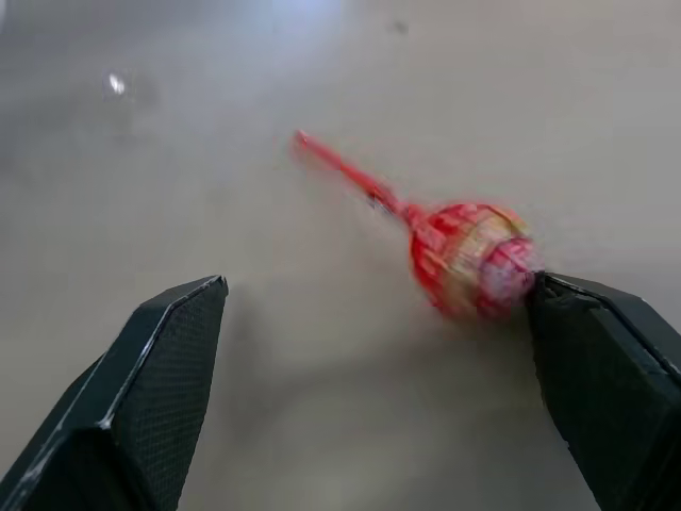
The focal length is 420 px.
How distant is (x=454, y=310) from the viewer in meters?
0.094

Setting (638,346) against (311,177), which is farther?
(311,177)

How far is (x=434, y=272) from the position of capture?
0.095 metres

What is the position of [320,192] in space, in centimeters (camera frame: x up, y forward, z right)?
(1.9, 12.9, -0.4)

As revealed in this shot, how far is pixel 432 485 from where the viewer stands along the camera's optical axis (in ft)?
0.265

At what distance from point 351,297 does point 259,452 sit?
0.042 metres

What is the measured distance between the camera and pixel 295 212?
0.412ft

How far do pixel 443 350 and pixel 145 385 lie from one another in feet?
0.211

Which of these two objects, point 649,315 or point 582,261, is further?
point 582,261

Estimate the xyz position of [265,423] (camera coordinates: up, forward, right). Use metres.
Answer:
(-0.037, 0.091, -0.015)

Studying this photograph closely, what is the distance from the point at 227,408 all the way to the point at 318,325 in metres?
0.028

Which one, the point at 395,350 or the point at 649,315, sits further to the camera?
the point at 395,350

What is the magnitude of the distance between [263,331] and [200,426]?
0.030 m

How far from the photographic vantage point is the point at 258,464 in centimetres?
8.6

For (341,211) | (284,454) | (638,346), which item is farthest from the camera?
(341,211)

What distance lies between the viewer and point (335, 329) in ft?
0.337

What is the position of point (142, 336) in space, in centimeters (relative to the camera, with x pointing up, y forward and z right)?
(-1.3, 6.7, -3.1)

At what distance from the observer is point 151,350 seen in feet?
0.213

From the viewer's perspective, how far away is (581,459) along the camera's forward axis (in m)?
0.072

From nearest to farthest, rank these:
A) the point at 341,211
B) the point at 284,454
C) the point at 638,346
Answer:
the point at 638,346 < the point at 284,454 < the point at 341,211

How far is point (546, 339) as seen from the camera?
0.082m

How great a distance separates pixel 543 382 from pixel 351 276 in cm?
5.1
